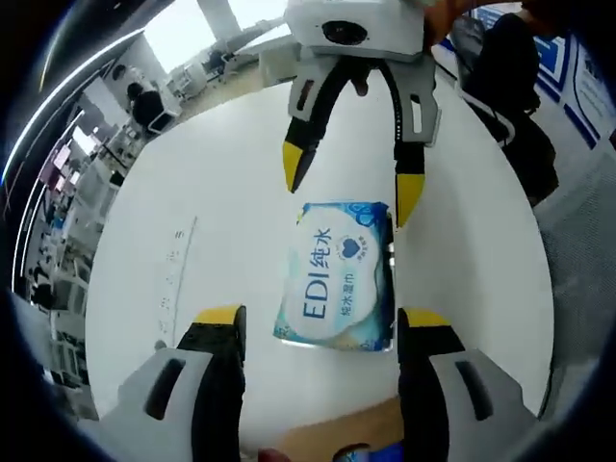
What distance is the point at (214, 168) from the camera at? -> Around 37.0 cm
How much distance separates the camera from the point at (344, 332)? -> Around 14.1 cm
Roughly how far is the point at (344, 332) from the point at (440, 152) in the actual scene? -> Around 29.3 cm
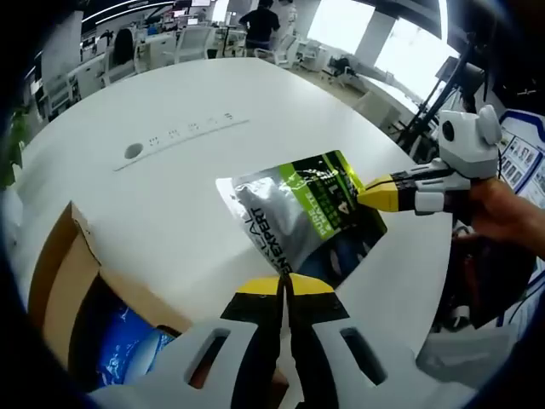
What distance is the point at (279, 189) from the camera at? -> Around 14.3 cm
How much distance separates the camera from the point at (397, 151)? -> Around 48.6 cm
Roughly how far is the point at (295, 268) from the point at (397, 151) in the actual scene? -> Around 55.5 cm
